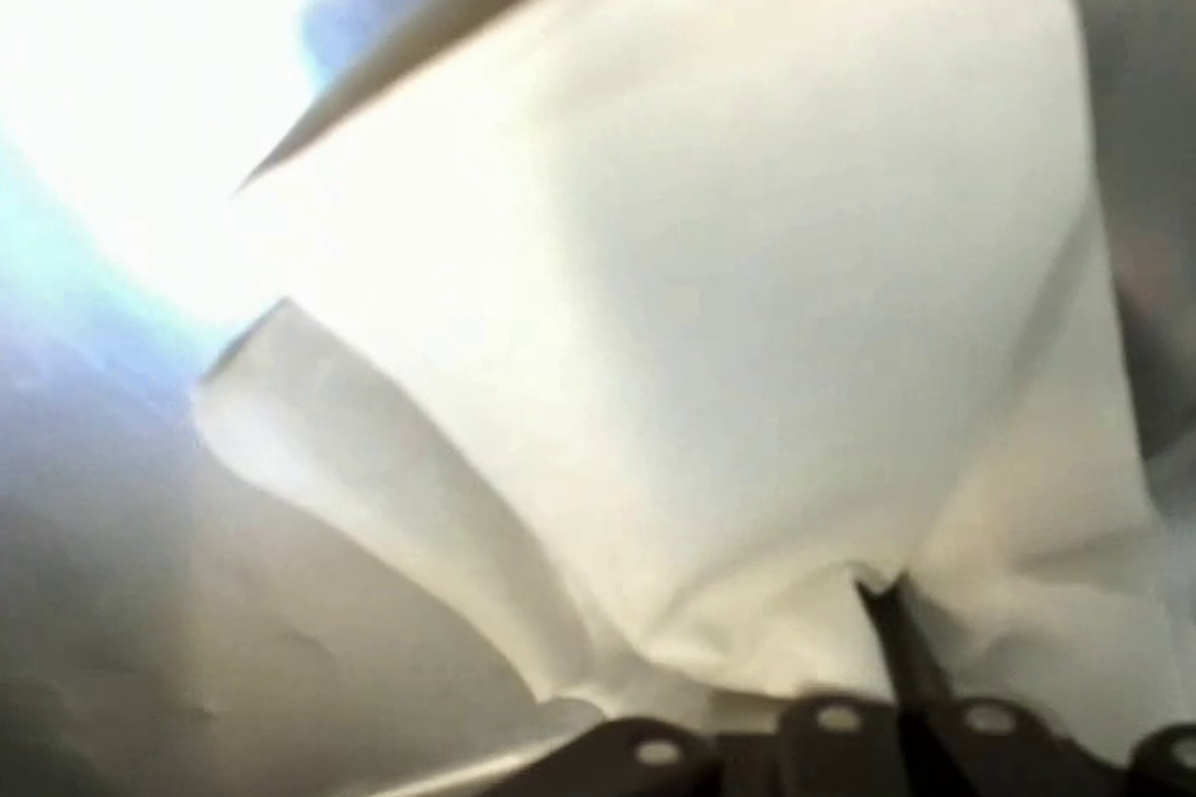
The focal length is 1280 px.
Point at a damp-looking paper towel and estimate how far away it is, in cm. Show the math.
Location: (684, 367)
Endpoints: (264, 323), (1114, 323)
Apparent size = 1114 - 264 = 850 px
True size ≈ 8.9 cm
Depth = focal length × true size / apparent size = 1280 × 8.9 / 850 = 13.4 cm
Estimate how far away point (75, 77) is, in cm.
11.0
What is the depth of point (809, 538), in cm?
14.7
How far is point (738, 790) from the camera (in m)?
0.124
